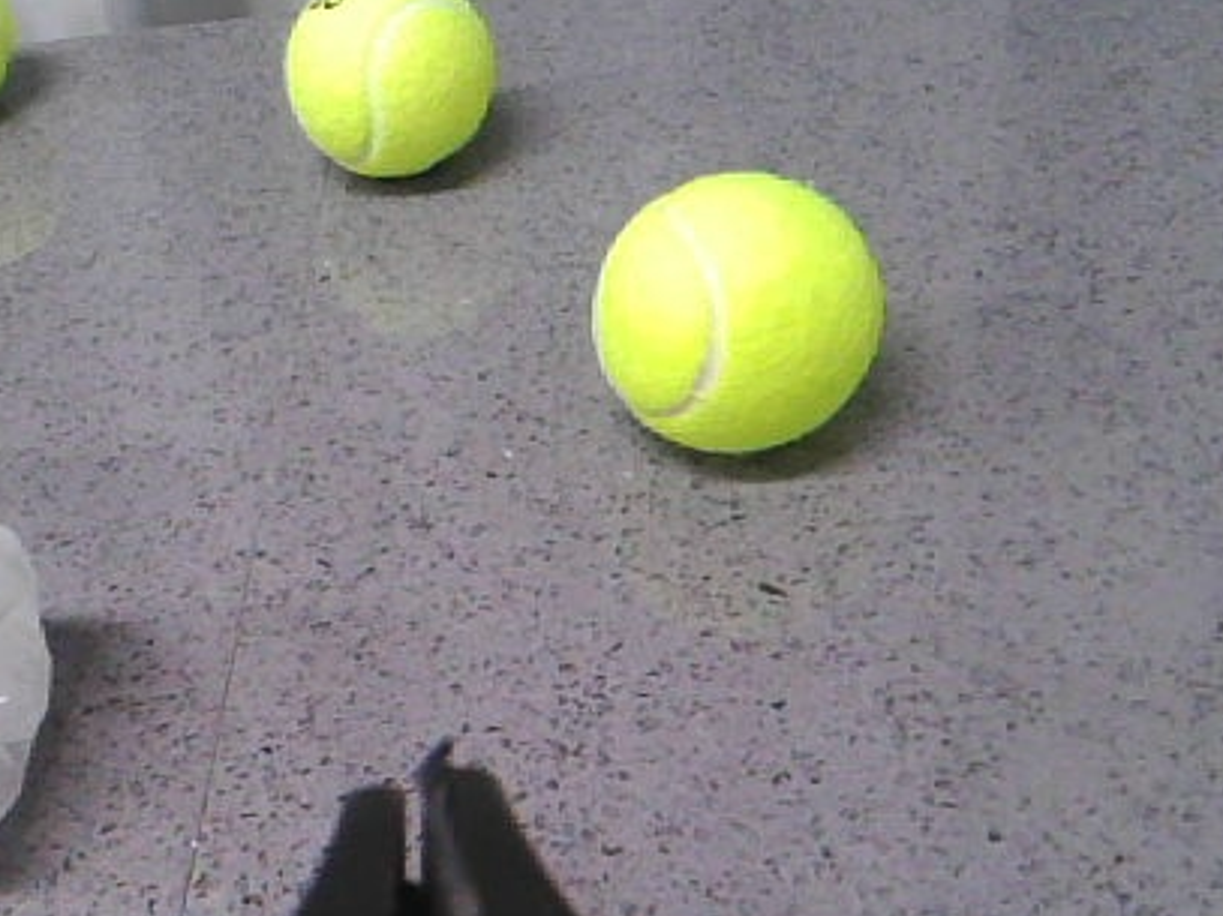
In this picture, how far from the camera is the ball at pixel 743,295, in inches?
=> 13.0
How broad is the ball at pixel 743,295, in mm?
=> 66
